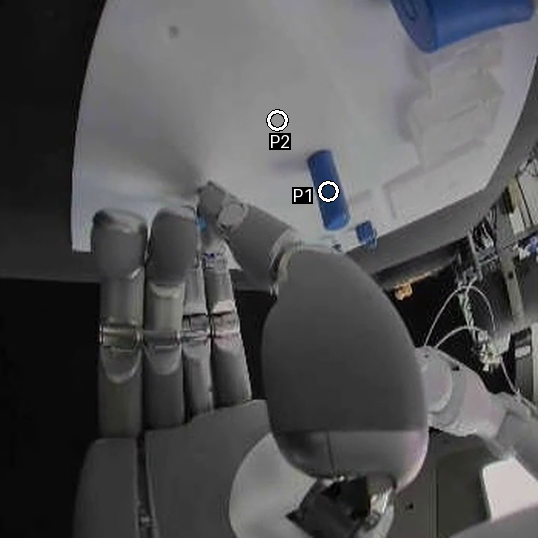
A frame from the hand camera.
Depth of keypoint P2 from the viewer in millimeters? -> 105 millimeters
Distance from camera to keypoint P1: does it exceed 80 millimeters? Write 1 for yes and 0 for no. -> 1
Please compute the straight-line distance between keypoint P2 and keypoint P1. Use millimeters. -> 43 millimeters
